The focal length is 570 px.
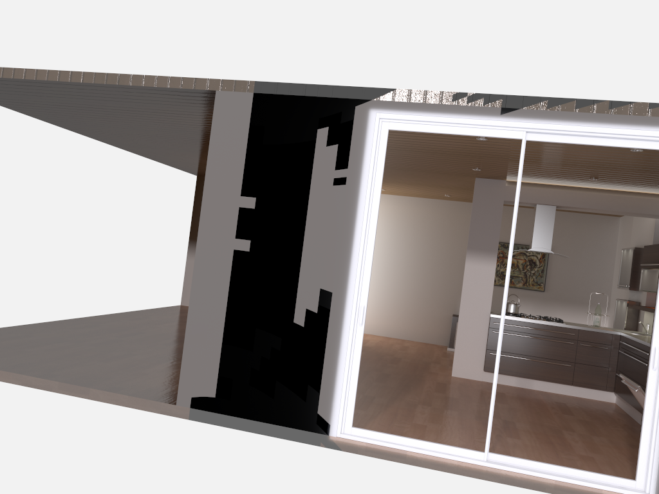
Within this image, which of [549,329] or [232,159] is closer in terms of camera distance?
[232,159]

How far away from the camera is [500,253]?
10418mm

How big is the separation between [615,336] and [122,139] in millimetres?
7189

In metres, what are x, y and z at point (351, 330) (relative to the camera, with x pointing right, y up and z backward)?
(0.17, -0.67, -4.53)

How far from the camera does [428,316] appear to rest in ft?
35.0

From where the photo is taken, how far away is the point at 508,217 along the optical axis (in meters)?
10.4

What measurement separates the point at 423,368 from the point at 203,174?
19.9 ft

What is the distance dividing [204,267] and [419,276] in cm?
654

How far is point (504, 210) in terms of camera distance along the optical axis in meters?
10.4

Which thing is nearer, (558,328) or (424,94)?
(424,94)

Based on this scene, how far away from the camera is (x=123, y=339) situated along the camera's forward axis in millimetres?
7386

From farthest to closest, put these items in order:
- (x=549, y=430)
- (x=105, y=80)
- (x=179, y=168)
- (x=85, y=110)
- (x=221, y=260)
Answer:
(x=179, y=168) → (x=85, y=110) → (x=549, y=430) → (x=105, y=80) → (x=221, y=260)

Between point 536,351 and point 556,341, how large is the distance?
0.93 ft

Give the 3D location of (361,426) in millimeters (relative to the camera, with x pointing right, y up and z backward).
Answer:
(278, -1539, -4885)

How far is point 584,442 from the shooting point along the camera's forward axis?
17.2ft

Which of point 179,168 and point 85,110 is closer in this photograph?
point 85,110

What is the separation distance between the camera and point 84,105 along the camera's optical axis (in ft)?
20.3

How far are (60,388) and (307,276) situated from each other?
2490 mm

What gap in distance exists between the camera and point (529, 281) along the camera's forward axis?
405 inches

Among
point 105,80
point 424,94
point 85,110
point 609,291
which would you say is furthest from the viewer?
point 609,291

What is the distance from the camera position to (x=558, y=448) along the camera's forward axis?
4957mm

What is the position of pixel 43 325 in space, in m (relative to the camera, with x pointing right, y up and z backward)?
(-3.85, -1.06, -7.68)

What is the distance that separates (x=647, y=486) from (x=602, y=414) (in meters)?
2.62
